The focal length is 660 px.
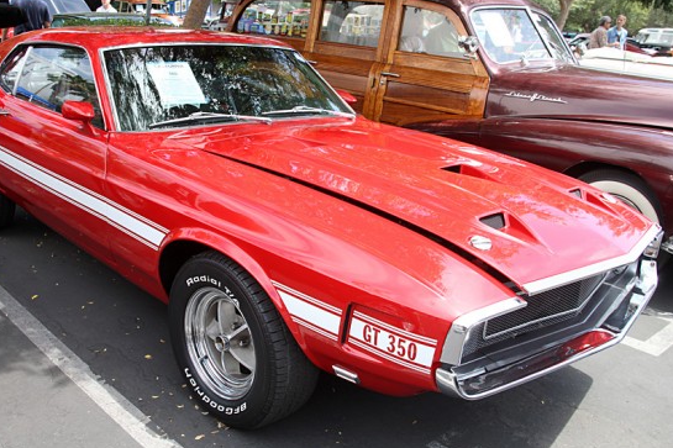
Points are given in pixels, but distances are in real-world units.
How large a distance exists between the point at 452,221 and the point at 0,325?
101 inches

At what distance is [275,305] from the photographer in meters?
2.46

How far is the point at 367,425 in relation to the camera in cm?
293

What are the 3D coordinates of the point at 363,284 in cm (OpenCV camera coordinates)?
(9, 20, 223)

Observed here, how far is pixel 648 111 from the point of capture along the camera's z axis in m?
4.84

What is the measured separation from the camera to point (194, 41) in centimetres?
374

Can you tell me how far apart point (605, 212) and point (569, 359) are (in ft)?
2.65

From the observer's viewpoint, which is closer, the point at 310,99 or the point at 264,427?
the point at 264,427

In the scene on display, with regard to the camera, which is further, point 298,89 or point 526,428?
point 298,89

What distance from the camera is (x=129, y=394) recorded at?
3.01 m

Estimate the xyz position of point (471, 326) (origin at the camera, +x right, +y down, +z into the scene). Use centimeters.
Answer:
(42, 32, 208)

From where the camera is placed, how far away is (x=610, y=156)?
4546 mm

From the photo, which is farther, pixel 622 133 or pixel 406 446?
pixel 622 133

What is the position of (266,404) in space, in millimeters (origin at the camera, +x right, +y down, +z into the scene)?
(-276, 707, 2580)

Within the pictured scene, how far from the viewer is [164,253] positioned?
2952mm

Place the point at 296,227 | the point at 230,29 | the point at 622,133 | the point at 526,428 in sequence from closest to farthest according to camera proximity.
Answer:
1. the point at 296,227
2. the point at 526,428
3. the point at 622,133
4. the point at 230,29

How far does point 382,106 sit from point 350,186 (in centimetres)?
332

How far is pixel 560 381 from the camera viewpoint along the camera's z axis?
3390 mm

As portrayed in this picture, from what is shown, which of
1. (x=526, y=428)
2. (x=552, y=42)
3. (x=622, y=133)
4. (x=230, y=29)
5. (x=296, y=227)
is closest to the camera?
(x=296, y=227)

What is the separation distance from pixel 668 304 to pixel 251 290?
324cm

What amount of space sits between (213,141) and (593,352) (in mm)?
1936

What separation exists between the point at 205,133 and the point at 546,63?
357 centimetres

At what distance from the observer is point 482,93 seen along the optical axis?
537cm
